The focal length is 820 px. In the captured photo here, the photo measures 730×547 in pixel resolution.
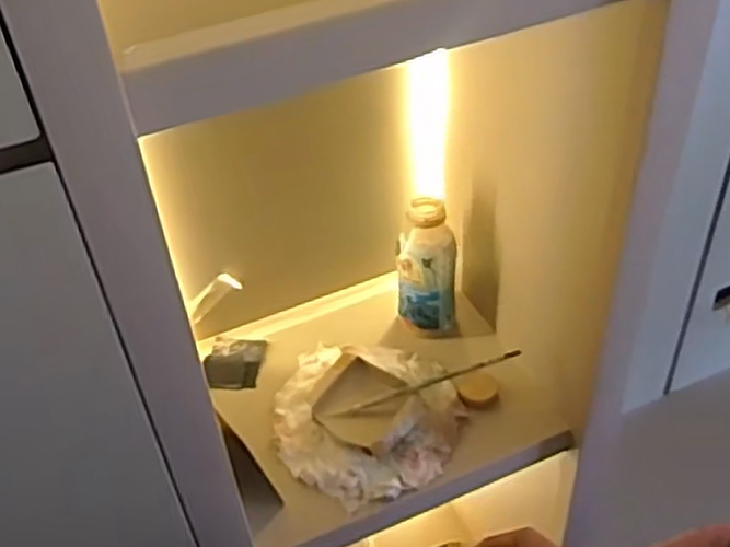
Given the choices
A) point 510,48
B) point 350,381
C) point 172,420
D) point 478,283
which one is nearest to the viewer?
point 172,420

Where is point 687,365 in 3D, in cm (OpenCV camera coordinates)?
(53.2, 15.3, 136.9)

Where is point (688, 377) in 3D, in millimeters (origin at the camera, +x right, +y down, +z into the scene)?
(542, 175, 1390)

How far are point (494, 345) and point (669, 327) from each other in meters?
0.550

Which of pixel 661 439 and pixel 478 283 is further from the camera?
pixel 661 439

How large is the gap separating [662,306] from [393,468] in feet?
2.286

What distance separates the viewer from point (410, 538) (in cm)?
117.8

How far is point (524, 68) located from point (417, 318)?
0.954ft

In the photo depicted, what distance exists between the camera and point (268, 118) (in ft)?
2.594

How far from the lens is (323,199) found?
87.2cm

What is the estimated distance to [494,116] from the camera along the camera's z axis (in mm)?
763

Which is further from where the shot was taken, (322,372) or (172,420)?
(322,372)

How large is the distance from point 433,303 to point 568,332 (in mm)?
151

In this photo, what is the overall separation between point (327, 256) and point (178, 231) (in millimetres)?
182

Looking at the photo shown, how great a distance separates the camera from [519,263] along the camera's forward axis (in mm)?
785

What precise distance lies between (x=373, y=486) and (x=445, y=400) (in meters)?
0.119

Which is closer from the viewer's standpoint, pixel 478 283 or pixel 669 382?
pixel 478 283

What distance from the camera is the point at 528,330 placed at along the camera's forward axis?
2.643ft

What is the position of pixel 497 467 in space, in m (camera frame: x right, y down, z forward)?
(0.126, 0.185, 0.786)

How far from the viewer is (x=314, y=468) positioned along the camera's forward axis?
770 mm

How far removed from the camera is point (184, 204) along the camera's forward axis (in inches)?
31.14

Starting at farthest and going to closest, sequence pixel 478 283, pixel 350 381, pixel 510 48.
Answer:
1. pixel 478 283
2. pixel 350 381
3. pixel 510 48

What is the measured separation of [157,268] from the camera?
45.0 centimetres
